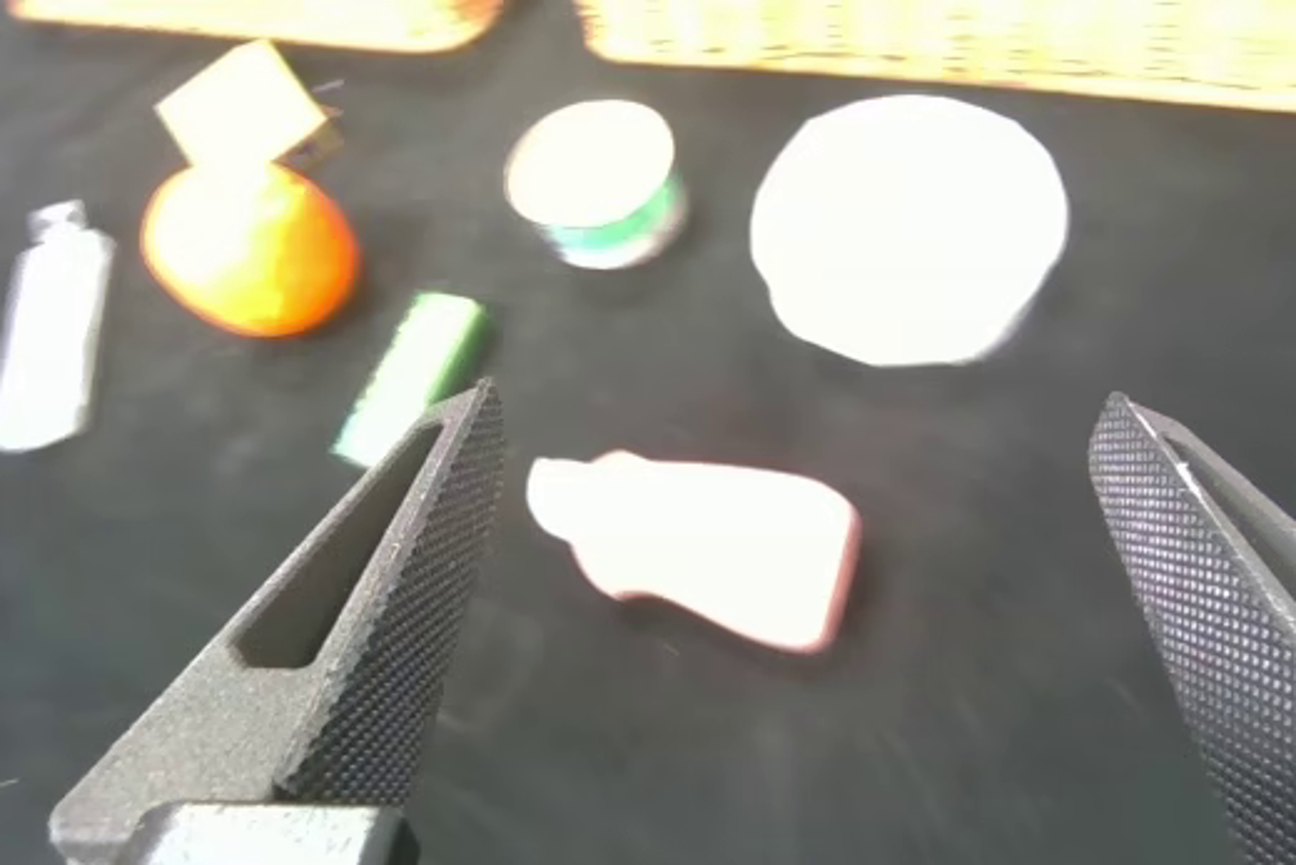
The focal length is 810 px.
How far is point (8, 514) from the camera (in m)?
0.39
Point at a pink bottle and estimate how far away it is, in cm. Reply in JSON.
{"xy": [719, 537], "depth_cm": 27.0}
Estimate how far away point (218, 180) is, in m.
0.35
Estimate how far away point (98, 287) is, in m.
0.43
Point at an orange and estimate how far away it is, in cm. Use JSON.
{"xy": [247, 240], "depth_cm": 33.7}
